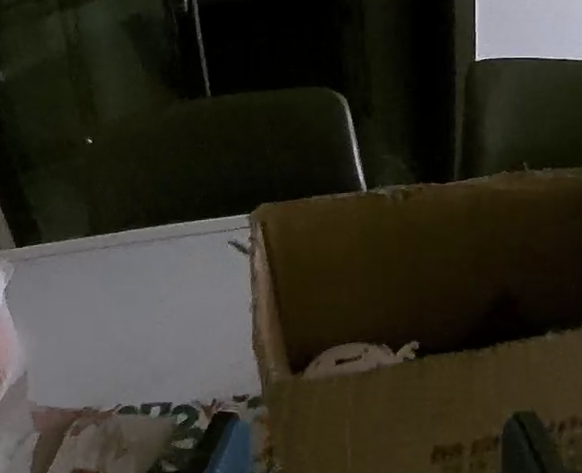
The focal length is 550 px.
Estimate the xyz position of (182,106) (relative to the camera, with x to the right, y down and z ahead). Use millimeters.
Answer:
(-146, -171, 707)

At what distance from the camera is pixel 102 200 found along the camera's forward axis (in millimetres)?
715

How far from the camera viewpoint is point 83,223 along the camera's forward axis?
1742 mm

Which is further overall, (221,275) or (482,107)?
(482,107)

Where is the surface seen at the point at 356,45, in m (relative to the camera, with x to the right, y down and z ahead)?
(0.178, -0.562, 1.545)

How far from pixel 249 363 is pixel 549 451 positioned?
0.352 m

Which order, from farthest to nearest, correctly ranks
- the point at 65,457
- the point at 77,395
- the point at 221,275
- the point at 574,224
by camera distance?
the point at 221,275
the point at 77,395
the point at 574,224
the point at 65,457

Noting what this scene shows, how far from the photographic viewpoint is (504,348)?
0.199m

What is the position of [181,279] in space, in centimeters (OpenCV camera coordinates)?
(-11.2, 4.2, 55.4)

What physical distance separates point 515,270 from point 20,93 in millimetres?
1587

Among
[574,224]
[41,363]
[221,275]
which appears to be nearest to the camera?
[574,224]

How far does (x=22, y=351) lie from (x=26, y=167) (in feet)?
4.352

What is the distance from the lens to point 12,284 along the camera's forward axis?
60.1 cm

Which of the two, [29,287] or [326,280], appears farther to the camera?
[29,287]

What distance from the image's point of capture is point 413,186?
0.323 meters

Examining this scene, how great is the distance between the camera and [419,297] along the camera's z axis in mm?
360

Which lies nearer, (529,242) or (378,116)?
(529,242)

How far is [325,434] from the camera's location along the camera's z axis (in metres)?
0.219

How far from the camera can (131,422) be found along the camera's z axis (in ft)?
1.114

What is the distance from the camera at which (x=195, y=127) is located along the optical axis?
27.53 inches

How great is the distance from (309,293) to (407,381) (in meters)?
0.155

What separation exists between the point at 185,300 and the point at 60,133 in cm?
128.0

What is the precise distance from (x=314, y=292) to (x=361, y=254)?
4.0 cm
